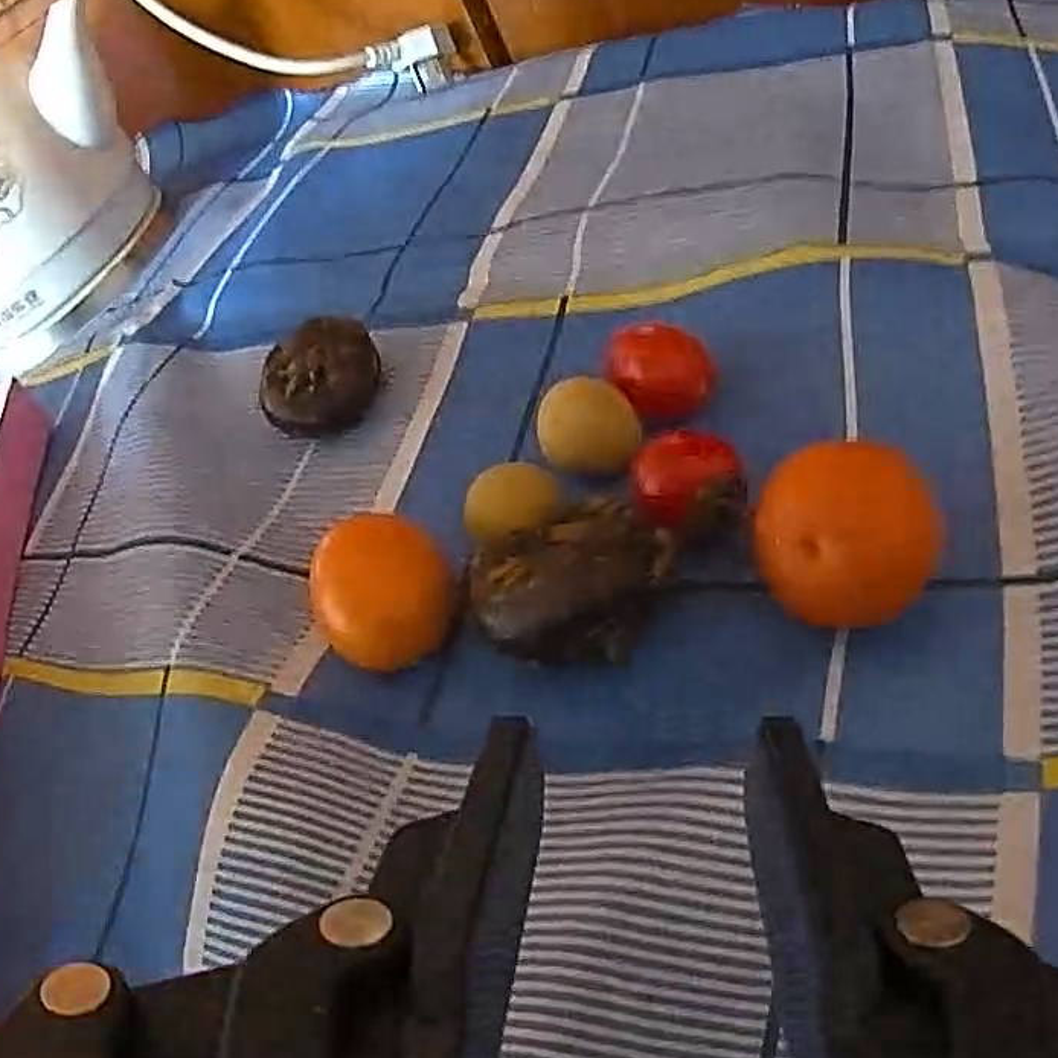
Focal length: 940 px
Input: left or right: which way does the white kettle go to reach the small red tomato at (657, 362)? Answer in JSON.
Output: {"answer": "right"}
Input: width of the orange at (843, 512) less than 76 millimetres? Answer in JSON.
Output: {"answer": true}
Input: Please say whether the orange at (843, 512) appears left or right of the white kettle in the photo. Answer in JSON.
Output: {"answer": "right"}
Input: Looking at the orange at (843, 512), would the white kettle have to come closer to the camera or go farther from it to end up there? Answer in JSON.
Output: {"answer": "closer"}
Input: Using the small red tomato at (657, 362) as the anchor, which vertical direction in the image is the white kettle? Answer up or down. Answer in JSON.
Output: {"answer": "up"}
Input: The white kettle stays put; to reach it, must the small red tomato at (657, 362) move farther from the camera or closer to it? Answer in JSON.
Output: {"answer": "farther"}
